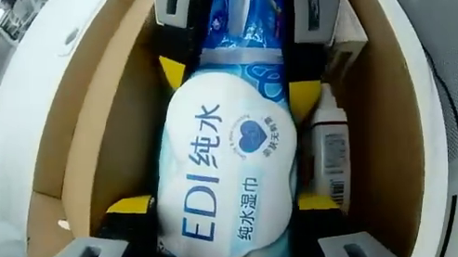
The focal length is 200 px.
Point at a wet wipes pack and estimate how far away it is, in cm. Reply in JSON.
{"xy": [227, 182], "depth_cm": 9.5}
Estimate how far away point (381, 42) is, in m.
0.089
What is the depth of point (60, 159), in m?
0.166
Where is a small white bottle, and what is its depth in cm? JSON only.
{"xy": [331, 147], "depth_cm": 11.6}
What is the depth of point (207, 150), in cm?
10.2
